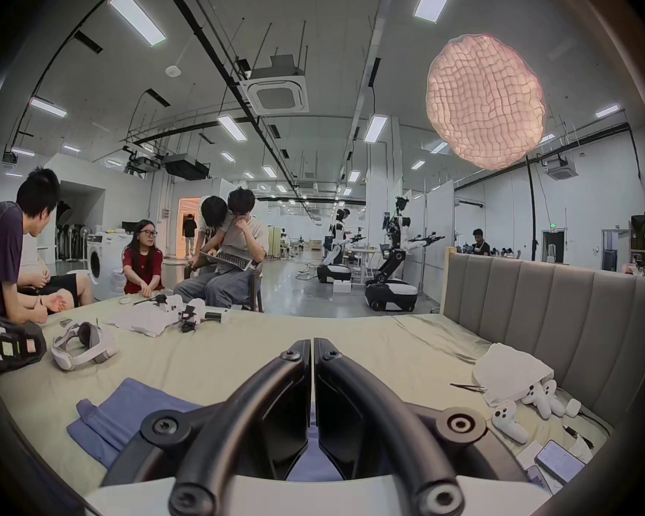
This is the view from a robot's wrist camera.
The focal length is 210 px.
depth check: the surface at (294,117) beyond the surface at (465,302)?
A) Yes
B) No

A

How much is the distance from the surface at (249,208) to the surface at (429,177)?
A) 4.2 m
B) 13.3 m
C) 7.5 m
D) 2.4 m

C

Tell me the distance between the camera and the surface at (429,177).
A) 6.8 m
B) 14.1 m

A

